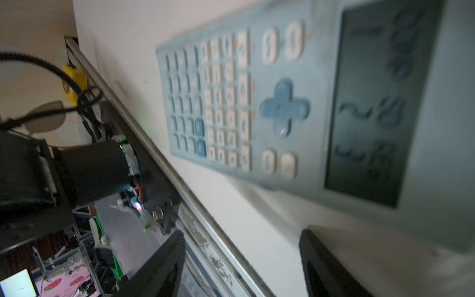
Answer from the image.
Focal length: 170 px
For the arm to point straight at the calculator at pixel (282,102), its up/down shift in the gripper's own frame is 7.1cm up.
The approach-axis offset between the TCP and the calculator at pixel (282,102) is 1.2cm.
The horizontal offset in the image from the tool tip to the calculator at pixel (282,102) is 1.9cm right.
